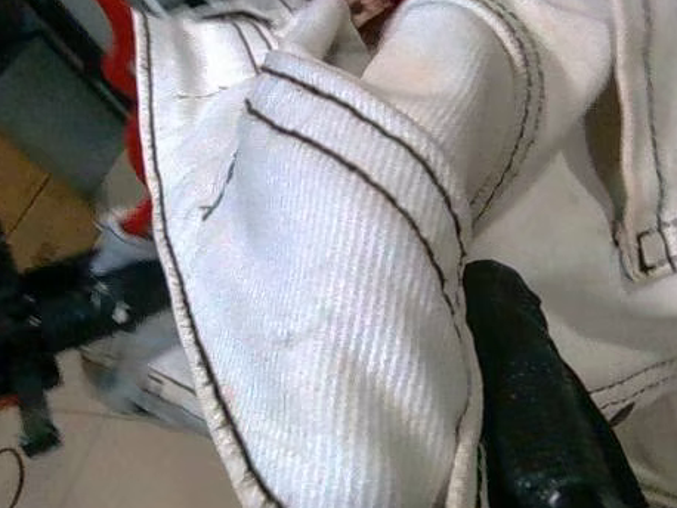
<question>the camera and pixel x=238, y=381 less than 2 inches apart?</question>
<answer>nope</answer>
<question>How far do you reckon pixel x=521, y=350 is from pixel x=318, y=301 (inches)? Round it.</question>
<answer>1</answer>
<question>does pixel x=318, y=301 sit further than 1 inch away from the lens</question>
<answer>yep</answer>
